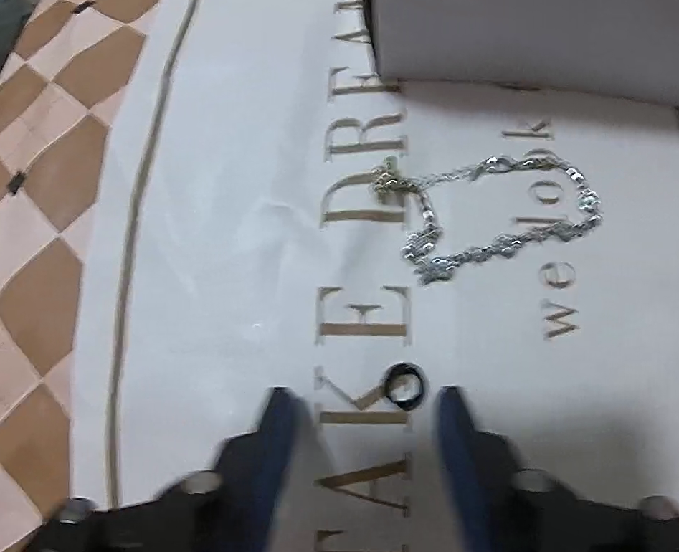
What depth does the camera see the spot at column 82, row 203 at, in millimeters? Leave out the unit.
161
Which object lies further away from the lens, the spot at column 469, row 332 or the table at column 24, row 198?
table at column 24, row 198
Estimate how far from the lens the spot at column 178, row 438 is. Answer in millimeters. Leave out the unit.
132
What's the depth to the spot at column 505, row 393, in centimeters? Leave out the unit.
12.4
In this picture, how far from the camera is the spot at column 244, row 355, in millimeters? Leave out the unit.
137
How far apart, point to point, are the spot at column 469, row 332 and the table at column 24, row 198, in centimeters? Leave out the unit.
20.1
